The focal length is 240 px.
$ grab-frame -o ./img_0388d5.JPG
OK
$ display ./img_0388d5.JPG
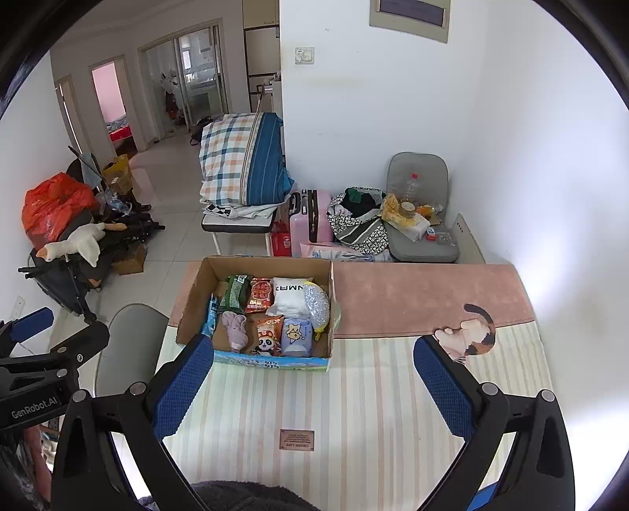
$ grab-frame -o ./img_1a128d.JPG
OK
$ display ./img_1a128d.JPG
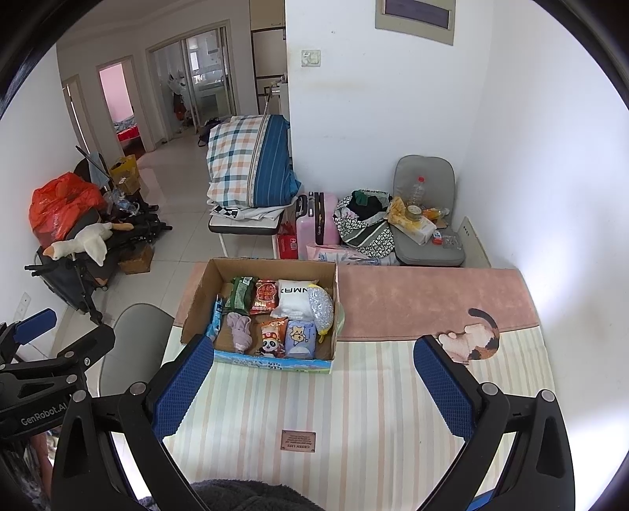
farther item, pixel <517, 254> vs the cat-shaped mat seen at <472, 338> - Pixel <517, 254>.
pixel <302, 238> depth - 50 inches.
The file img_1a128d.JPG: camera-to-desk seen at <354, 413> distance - 18 inches.
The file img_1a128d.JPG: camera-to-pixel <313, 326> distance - 22 inches.
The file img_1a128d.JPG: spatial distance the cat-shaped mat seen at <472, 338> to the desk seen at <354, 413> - 15 inches.
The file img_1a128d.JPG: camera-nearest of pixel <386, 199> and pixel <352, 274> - Pixel <352, 274>.
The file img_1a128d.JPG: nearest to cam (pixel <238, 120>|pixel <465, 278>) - Pixel <465, 278>.
